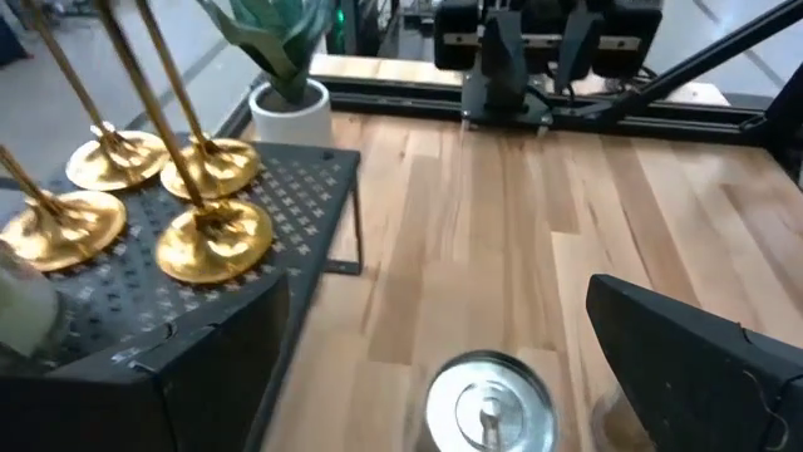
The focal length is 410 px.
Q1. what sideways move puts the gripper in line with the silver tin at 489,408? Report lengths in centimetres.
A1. Right by 3.8 cm

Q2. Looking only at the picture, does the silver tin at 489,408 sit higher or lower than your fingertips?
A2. Lower

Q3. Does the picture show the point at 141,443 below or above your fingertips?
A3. Below

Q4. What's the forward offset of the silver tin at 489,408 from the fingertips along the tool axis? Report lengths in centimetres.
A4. About 8.3 cm

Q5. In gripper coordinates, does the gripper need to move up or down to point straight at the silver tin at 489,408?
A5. Down

